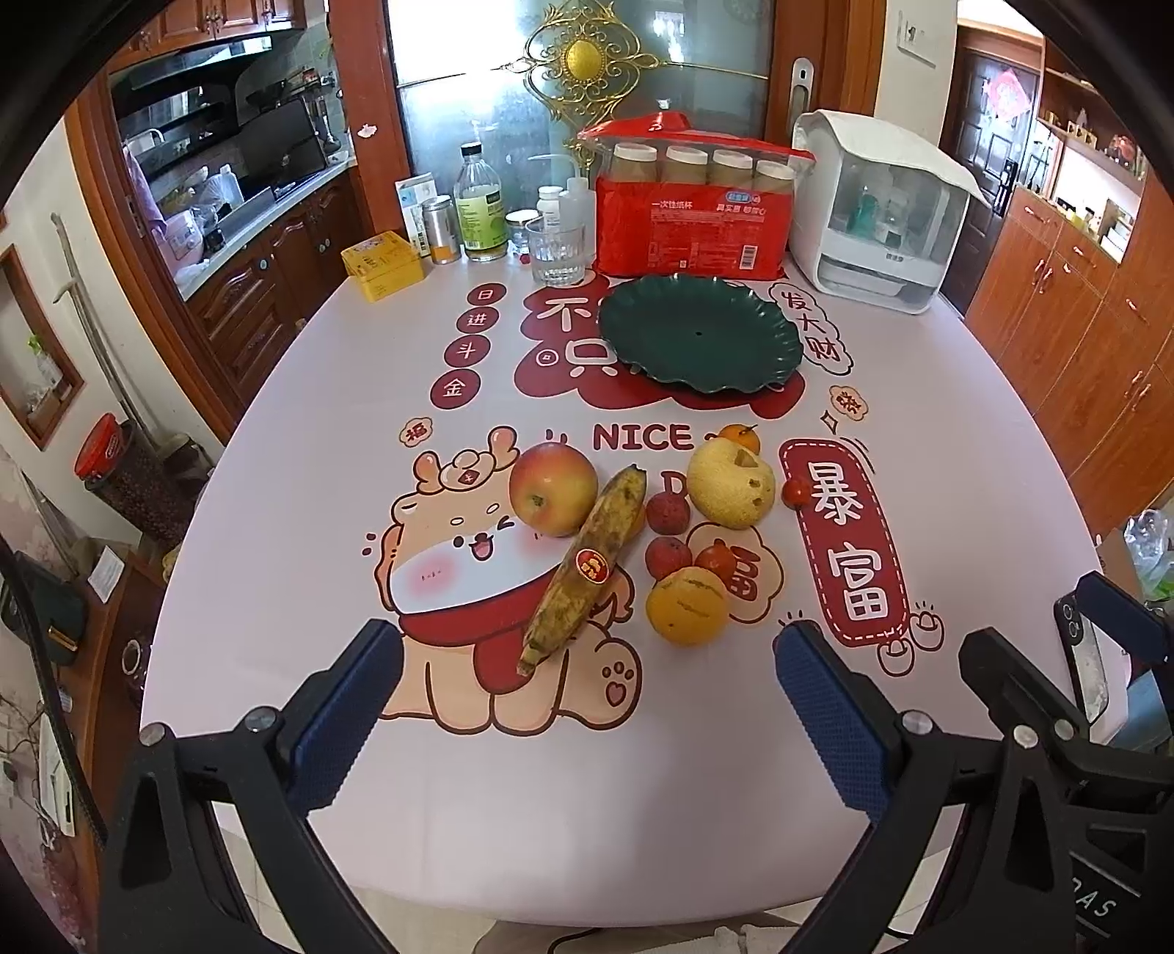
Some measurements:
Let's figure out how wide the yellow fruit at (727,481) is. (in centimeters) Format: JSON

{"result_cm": 7.1}

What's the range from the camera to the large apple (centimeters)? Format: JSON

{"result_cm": 31.9}

